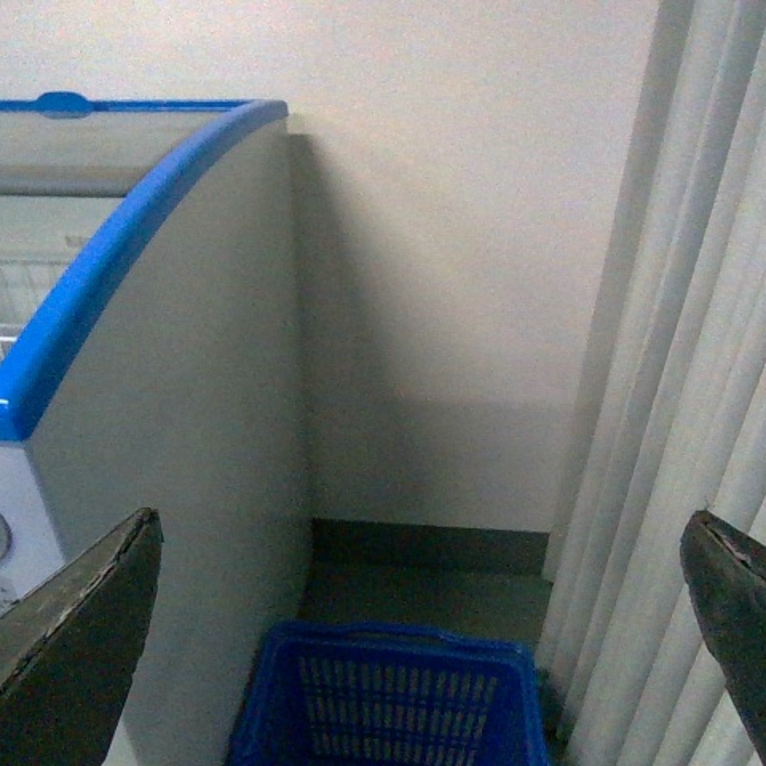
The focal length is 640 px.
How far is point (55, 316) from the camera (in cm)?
33.4
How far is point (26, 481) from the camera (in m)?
0.308
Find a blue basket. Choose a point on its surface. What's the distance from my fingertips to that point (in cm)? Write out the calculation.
Where the fingertips would meet: at (414, 533), depth ≈ 10.0 cm
Blue basket: at (396, 702), depth ≈ 80.4 cm
Forward = object depth − fingertip depth = 80.4 − 10.0 = 70.4 cm
Right of the fingertips ≈ 3.3 cm
Down from the fingertips ≈ 37.5 cm
Total distance = √(forward² + right² + down²) = √(70.4² + 3.3² + 37.5²) = 79.8 cm
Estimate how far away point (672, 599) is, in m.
0.558
